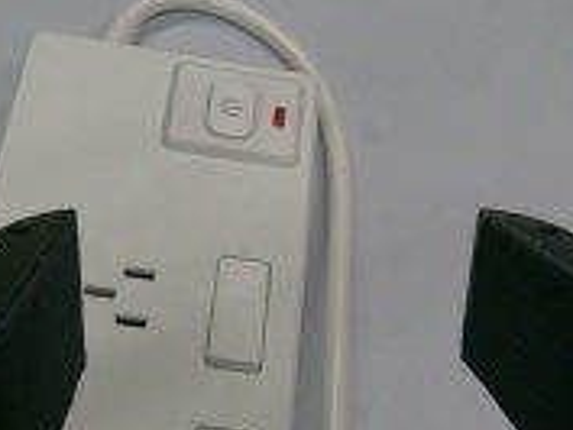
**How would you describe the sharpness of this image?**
Slightly blurry and low in resolution

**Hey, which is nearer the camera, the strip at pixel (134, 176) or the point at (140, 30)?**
strip at pixel (134, 176)

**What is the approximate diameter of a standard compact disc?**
About 12 centimetres

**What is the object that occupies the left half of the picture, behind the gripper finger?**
A white power strip

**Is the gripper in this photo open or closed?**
The gripper is open, with a wide gap between its two fingers.

